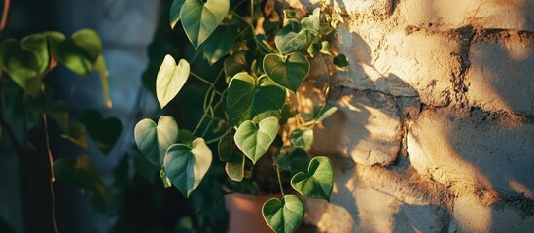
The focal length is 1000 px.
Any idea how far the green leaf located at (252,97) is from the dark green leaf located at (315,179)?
0.13 meters
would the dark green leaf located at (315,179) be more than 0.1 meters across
no
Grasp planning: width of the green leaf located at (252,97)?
0.07 meters
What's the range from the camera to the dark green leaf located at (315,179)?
1.25 meters
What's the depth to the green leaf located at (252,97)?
1.25 meters
